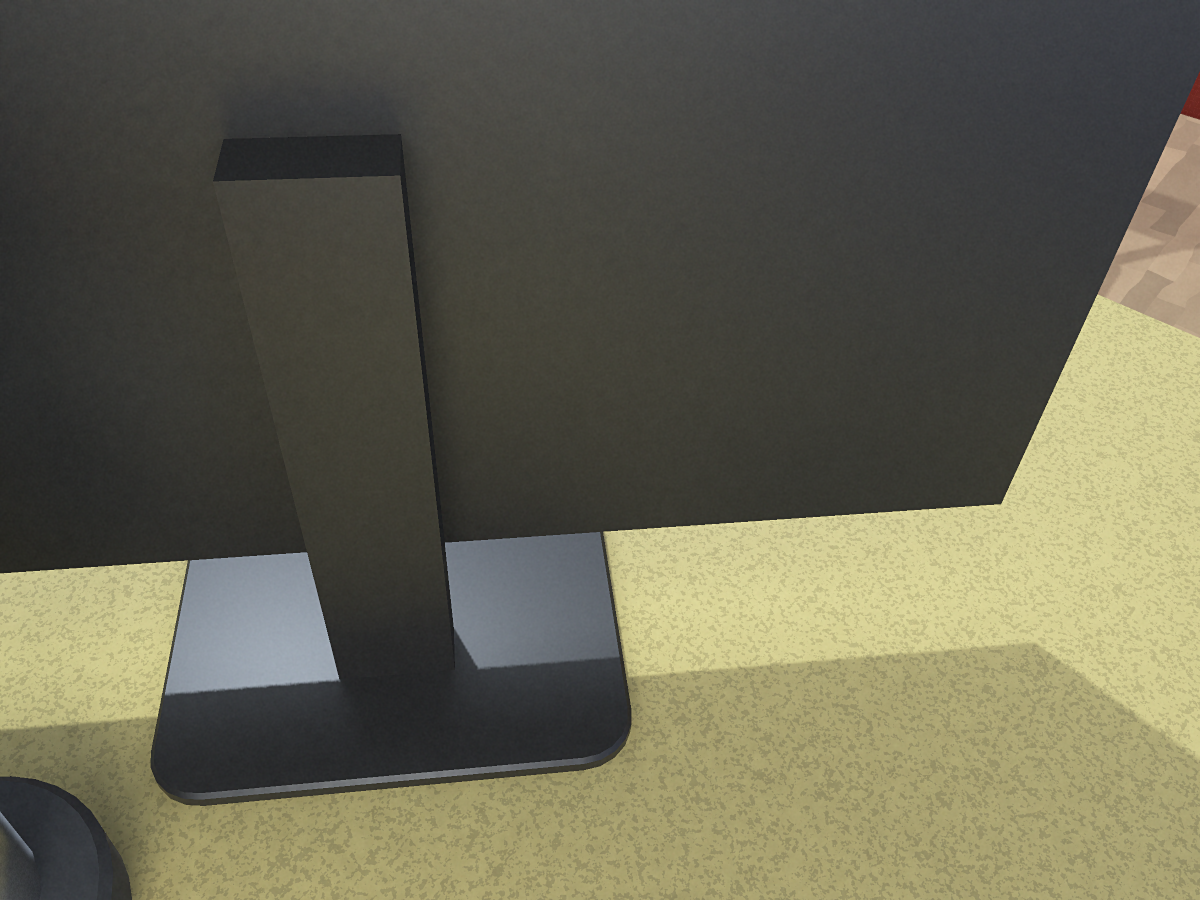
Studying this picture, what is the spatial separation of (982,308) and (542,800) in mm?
285

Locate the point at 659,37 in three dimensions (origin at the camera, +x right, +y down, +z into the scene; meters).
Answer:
(0.018, -0.128, 0.327)

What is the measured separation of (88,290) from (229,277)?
0.158ft

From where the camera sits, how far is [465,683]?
1.665ft

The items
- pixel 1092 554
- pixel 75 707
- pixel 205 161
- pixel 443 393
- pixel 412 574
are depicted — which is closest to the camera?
pixel 205 161

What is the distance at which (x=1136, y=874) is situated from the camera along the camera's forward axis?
1.520 ft

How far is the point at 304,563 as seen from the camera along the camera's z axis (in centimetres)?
55.5

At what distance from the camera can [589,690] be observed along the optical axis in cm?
50.7

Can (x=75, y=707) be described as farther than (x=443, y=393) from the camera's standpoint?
Yes

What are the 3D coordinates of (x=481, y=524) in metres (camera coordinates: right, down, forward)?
(-0.054, 0.034, 0.479)

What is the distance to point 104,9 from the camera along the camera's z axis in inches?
11.87

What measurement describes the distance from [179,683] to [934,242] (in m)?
0.390

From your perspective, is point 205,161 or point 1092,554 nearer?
point 205,161

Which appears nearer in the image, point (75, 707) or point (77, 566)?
point (77, 566)

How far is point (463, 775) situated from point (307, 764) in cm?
7.0

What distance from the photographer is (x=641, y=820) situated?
0.473m

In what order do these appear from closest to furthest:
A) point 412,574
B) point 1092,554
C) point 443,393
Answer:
point 443,393 → point 412,574 → point 1092,554

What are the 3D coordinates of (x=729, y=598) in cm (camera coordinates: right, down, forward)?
(6.9, 7.9, 56.1)

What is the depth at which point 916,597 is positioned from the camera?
1.857 ft

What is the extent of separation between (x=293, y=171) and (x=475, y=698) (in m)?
0.274

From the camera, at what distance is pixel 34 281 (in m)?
0.362

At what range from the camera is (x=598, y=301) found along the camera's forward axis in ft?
1.303

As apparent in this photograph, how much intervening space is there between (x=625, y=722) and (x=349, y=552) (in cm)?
15.4
